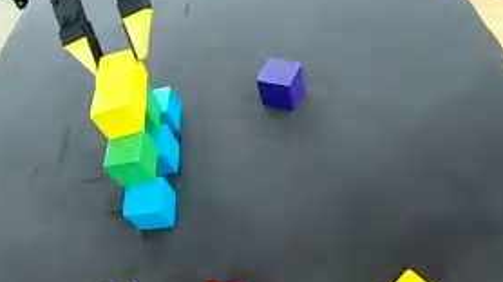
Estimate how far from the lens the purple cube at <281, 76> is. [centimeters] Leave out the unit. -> 31.3
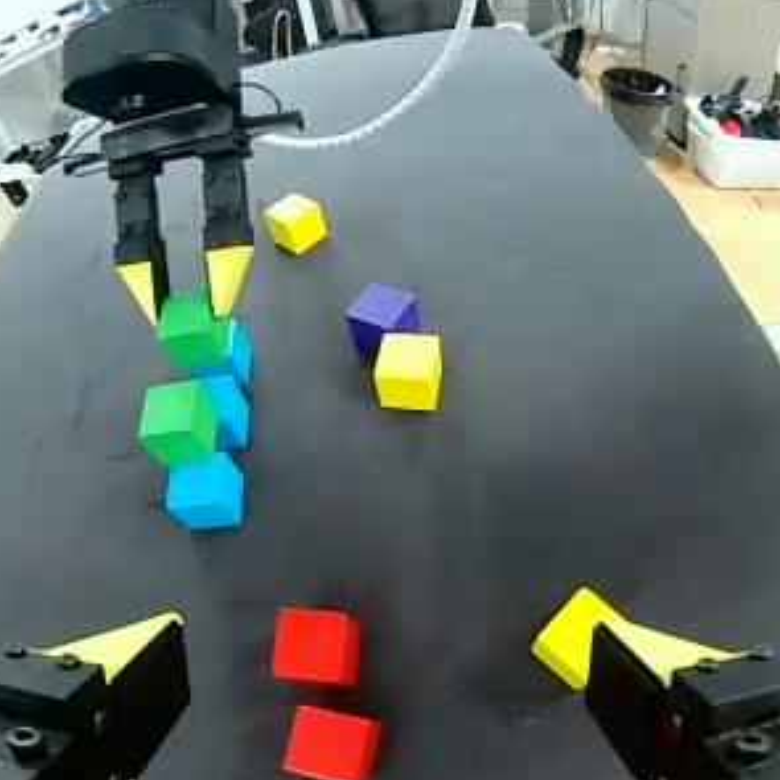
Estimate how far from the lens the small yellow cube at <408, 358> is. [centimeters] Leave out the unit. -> 29.2
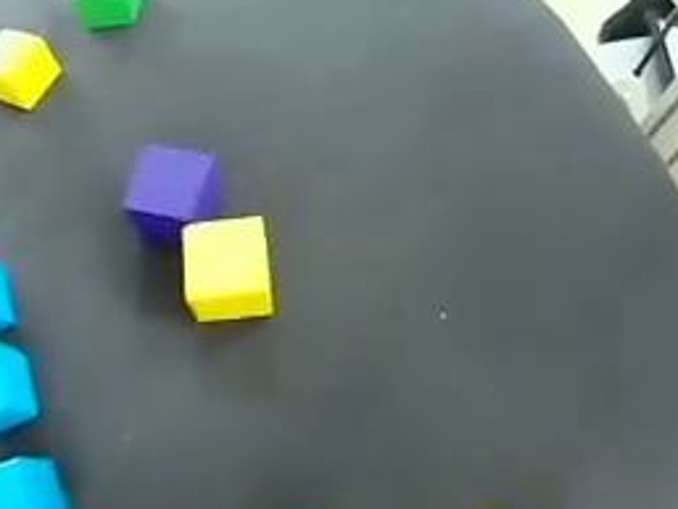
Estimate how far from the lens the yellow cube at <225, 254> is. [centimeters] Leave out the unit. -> 20.3
